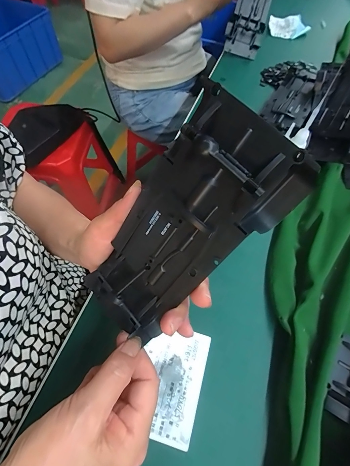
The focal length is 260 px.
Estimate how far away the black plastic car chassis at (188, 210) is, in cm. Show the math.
Edge pixels: (270, 124), (115, 321)
Actual size ≈ 16.7 cm
Size in pixels = √((270 - 115)² + (321 - 124)²) = 251 px
Distance = focal length × actual size / size in pixels = 260 × 16.7 / 251 = 17.3 cm
